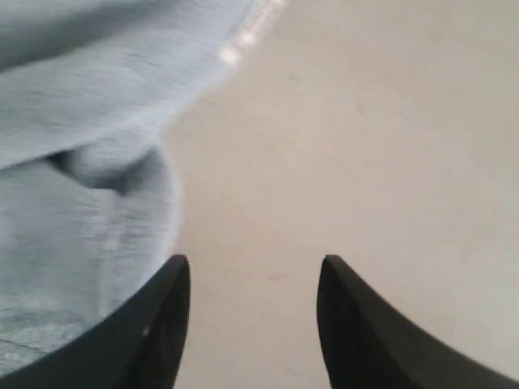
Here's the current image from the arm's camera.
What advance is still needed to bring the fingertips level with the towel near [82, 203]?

0.057 metres

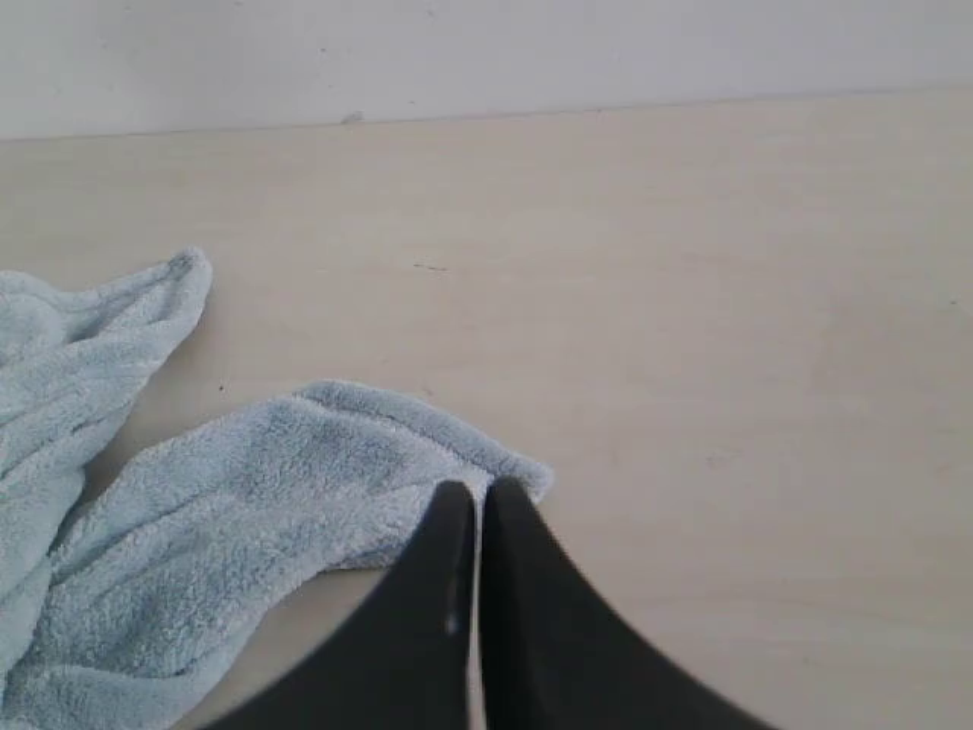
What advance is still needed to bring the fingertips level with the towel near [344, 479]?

0.176 metres

